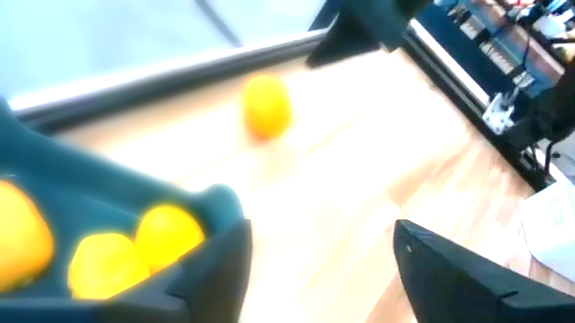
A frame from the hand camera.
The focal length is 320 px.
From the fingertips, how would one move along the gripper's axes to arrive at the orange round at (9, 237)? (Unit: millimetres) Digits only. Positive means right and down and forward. -184, +42, +70
